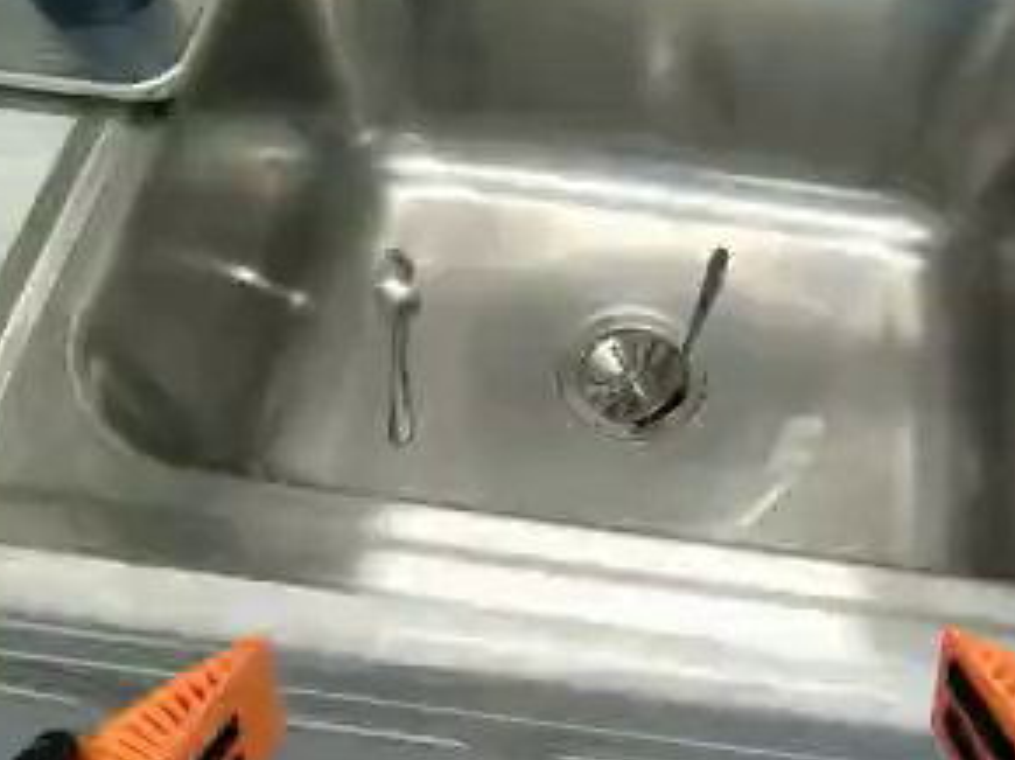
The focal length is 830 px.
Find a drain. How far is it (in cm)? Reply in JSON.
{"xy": [631, 383], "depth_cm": 59.7}
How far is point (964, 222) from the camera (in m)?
0.592
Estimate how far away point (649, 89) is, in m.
0.578
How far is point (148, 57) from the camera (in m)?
0.420
